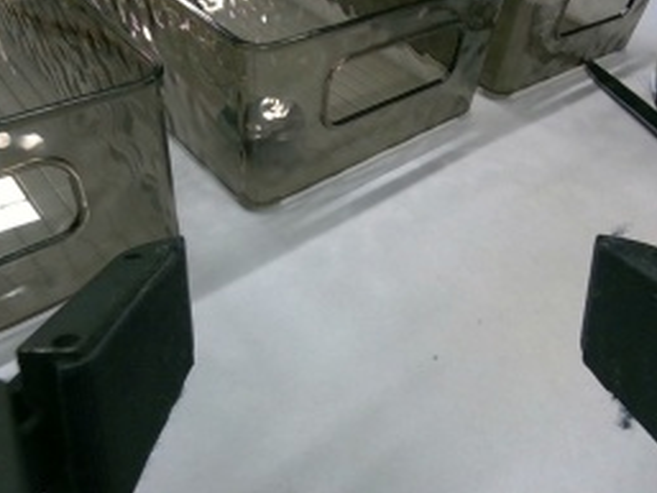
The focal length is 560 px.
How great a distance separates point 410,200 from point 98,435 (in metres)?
0.201

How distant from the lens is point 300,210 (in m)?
0.242

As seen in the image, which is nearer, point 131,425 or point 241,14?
point 131,425

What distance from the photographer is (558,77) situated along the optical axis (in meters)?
0.345

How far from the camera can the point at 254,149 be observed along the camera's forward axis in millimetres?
215

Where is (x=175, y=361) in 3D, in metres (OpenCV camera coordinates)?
(-0.025, 0.019, 0.092)

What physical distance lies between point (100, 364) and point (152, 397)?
1.8 centimetres

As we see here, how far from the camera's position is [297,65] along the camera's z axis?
19.7cm

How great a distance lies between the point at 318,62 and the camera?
0.667ft

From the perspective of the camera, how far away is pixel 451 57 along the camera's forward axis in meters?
0.264

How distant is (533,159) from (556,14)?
0.086 metres

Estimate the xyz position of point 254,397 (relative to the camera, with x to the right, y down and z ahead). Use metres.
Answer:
(-0.024, 0.048, 0.180)

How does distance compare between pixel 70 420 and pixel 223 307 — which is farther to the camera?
pixel 223 307

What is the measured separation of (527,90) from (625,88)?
0.064 meters

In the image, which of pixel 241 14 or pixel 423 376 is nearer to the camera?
pixel 423 376

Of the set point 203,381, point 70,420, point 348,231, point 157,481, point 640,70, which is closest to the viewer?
point 70,420

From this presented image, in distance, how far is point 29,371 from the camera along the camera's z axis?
67 mm

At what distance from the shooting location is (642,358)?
0.277ft

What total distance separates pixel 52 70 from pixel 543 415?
10.47 inches

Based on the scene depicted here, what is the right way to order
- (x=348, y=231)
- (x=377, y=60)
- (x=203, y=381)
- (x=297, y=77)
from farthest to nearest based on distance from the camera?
(x=377, y=60) → (x=348, y=231) → (x=297, y=77) → (x=203, y=381)

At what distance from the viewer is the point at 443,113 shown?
0.287 metres

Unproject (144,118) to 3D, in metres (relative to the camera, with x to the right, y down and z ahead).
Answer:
(-0.057, -0.039, 0.171)

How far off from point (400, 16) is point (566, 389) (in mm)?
153
